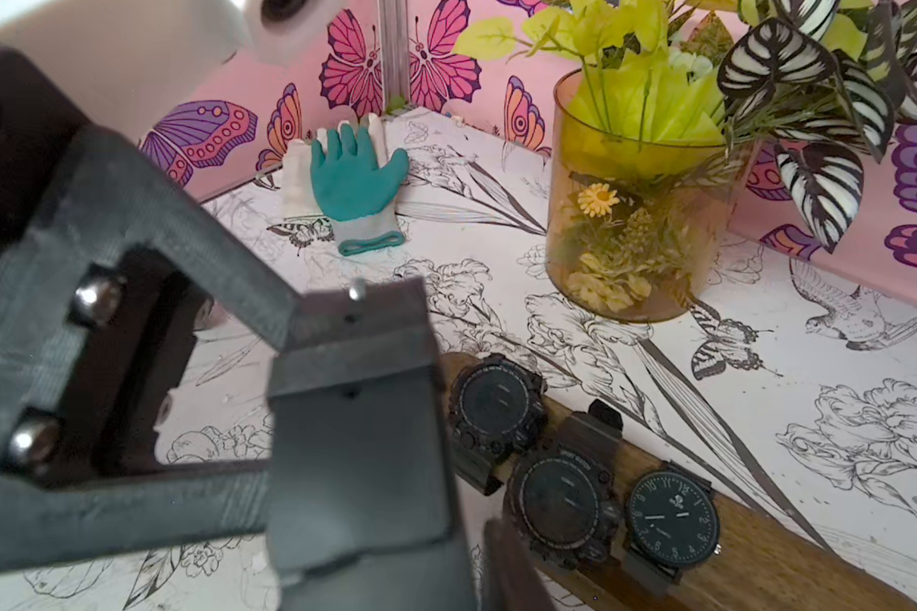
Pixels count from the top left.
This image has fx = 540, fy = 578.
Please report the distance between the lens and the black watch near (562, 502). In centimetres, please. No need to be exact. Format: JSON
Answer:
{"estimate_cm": 26}
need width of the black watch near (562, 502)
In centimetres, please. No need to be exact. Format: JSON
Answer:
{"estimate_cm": 5}
